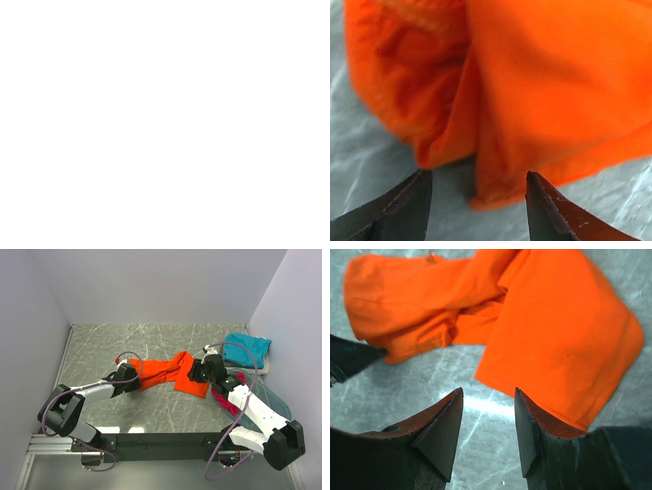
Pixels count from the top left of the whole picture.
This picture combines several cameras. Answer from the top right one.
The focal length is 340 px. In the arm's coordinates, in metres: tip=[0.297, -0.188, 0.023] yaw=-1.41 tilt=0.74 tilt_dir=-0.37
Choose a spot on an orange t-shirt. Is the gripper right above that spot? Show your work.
Orange t-shirt: at (605, 58)
Spot straight below the gripper: (477, 177)
Offset right in the picture: about 0.037 m
Offset up in the picture: about 0.053 m
Picture right, in the arm's axes = (cos(yaw), sin(yaw)) = (cos(-1.41), sin(-1.41)) = (0.160, -0.987)
Picture up, in the arm's axes = (-sin(yaw), cos(yaw)) = (0.987, 0.160)
Move = offset right * picture right + offset up * picture up = 0.037 * (0.160, -0.987) + 0.053 * (0.987, 0.160) = (0.058, -0.028) m
Goal = tip + move = (0.297, -0.188) + (0.058, -0.028) = (0.355, -0.216) m
Distance to move = sqrt(0.058^2 + (-0.028)^2) = 0.064 m
Lined up (within 0.02 m)? 0.064 >= 0.02, so no
